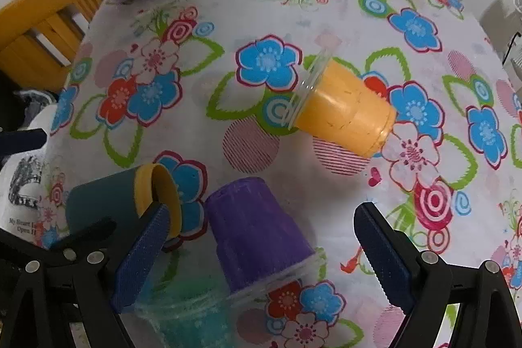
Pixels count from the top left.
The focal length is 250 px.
The estimated width of the purple cup at column 257, row 233 is 5.3 cm.
The estimated depth of the orange cup at column 344, row 111 from the camera is 17.7 cm.
